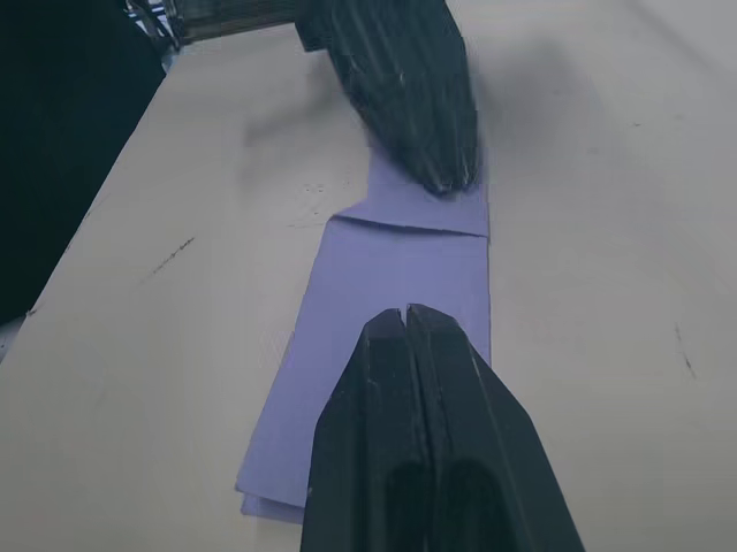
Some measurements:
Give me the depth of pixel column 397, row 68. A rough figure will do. Depth: 13 cm.
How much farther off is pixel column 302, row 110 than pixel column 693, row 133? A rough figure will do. Pixel column 302, row 110 is farther by 4 cm.
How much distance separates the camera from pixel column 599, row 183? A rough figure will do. It's roughly 12 cm from the lens.
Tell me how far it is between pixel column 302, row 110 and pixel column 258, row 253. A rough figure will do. ~7 cm
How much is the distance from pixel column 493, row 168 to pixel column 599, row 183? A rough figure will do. roughly 3 cm
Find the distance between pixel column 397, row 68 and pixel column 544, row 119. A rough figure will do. Roughly 5 cm.
